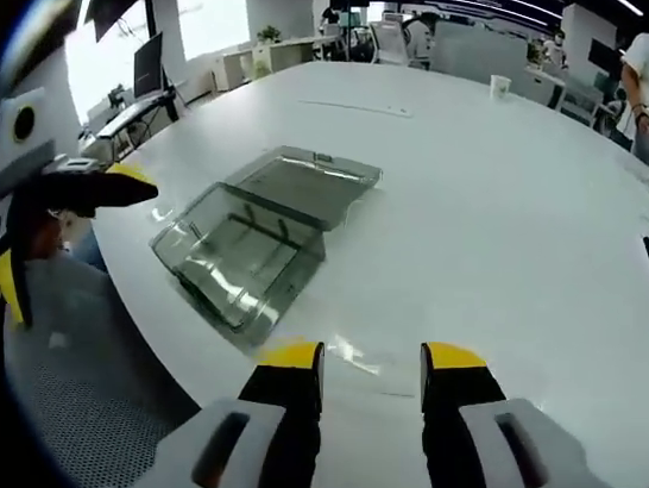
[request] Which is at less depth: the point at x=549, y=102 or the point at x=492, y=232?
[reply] The point at x=492, y=232
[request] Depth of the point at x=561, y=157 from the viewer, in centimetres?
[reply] ~33.2 cm
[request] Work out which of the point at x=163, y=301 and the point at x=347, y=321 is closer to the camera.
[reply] The point at x=347, y=321
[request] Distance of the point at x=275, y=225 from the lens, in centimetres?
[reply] ~26.8 cm
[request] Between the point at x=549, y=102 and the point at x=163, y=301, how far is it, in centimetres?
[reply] ~294.2 cm
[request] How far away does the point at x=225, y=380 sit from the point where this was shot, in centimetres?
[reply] ~18.0 cm
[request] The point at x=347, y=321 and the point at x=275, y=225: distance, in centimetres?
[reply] ~12.9 cm
